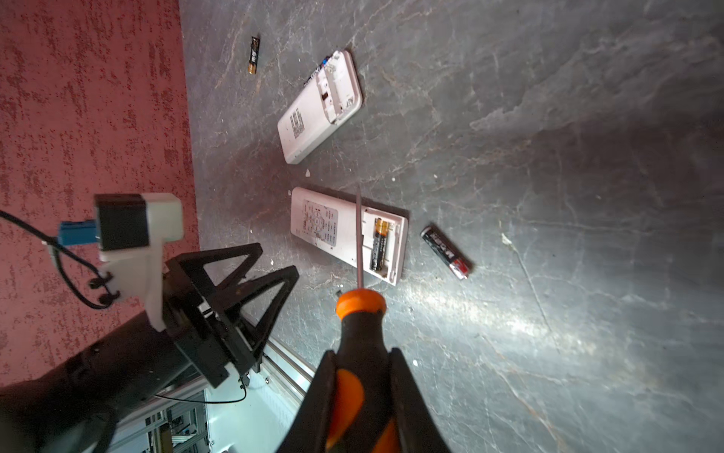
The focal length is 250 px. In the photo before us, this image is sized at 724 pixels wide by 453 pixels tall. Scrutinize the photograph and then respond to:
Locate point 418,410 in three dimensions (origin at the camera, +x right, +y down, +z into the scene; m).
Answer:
(0.016, 0.046, 0.065)

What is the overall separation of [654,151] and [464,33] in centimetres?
11.9

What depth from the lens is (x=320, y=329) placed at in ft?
1.035

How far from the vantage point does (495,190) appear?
162 mm

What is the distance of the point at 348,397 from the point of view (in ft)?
0.229

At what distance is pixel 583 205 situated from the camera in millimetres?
134

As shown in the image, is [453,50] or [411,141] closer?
[453,50]

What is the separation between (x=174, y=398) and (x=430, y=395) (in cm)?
46.1

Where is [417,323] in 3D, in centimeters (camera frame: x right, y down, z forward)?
(5.0, 8.1, 21.4)

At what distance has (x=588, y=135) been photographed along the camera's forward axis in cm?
13.0

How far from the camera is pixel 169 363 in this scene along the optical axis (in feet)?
0.630

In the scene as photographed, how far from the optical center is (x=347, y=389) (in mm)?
72

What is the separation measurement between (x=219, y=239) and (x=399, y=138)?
49.5cm

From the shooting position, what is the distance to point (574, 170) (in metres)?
0.135

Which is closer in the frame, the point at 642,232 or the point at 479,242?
the point at 642,232

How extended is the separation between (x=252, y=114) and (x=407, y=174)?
0.299m

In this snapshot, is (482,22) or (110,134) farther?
(110,134)
